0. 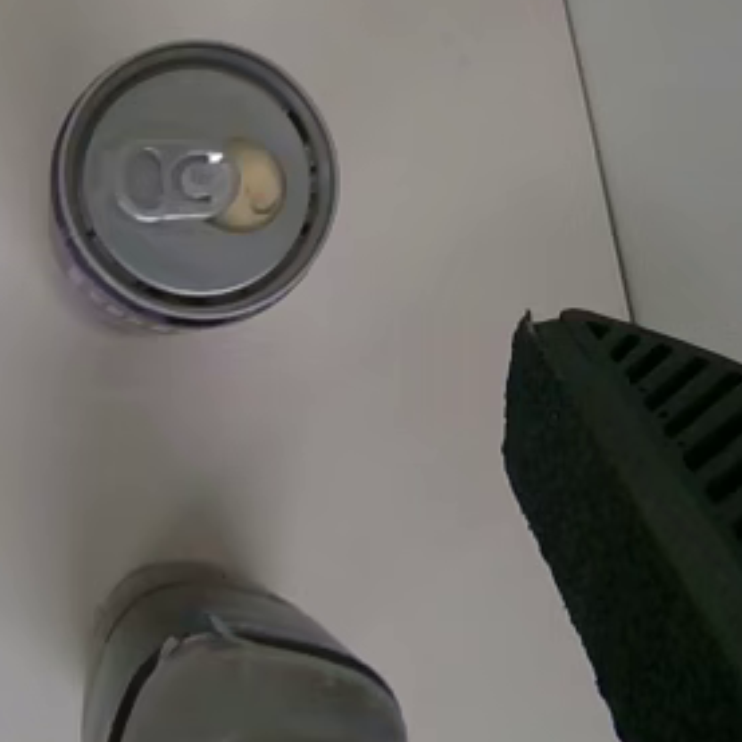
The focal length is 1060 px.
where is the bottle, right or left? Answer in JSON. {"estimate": "left"}
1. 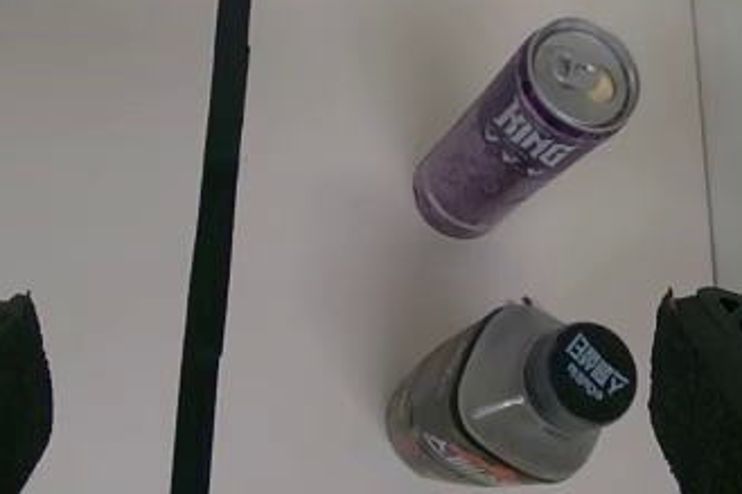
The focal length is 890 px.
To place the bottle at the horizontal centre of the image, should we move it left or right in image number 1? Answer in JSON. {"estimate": "left"}
